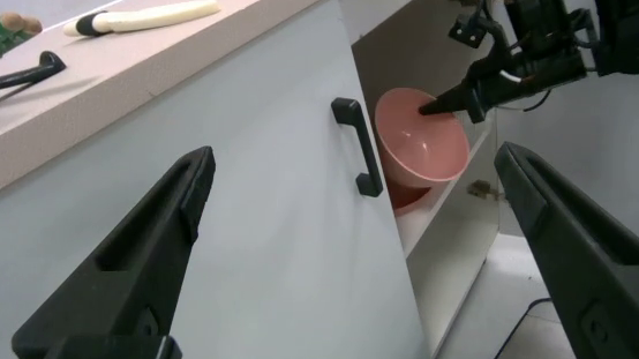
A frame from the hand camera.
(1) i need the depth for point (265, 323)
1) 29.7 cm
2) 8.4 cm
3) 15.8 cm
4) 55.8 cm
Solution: 1) 29.7 cm
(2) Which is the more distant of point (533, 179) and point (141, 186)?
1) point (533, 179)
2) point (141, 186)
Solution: 2) point (141, 186)
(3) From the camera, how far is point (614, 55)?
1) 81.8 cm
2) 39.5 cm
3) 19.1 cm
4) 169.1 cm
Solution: 2) 39.5 cm
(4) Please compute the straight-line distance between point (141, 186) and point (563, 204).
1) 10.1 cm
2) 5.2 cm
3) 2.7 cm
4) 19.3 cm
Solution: 4) 19.3 cm
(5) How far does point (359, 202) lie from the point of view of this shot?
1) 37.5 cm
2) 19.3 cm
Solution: 1) 37.5 cm
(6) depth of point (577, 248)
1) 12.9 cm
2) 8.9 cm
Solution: 2) 8.9 cm
